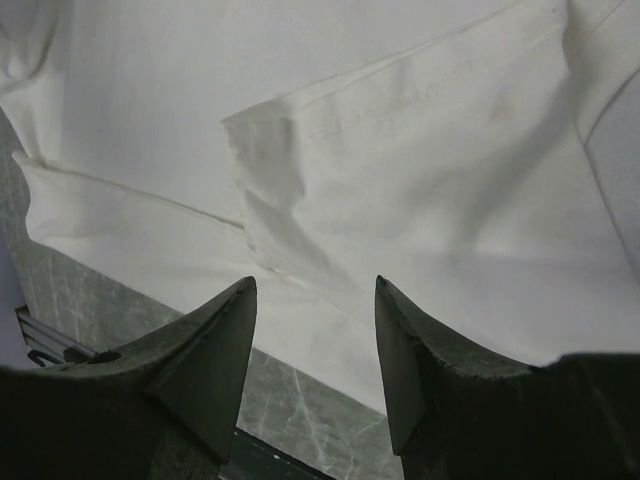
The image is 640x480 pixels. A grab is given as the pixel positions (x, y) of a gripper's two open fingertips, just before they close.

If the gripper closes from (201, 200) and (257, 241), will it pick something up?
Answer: No

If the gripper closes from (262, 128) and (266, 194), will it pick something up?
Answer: No

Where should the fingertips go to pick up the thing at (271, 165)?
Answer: [[239, 108], [293, 168]]

